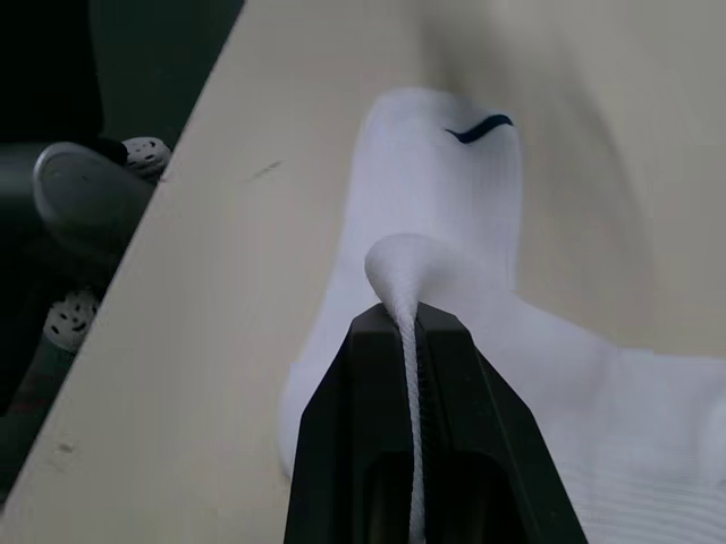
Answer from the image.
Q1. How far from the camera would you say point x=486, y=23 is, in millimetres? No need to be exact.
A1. About 280 millimeters.

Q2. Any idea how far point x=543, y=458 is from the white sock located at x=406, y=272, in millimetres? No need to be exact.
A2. About 51 millimeters.

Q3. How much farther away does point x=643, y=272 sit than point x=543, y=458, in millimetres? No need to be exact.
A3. About 139 millimeters.

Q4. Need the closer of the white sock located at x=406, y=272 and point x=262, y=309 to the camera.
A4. The white sock located at x=406, y=272.

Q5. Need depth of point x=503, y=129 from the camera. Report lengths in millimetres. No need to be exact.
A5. About 231 millimeters.

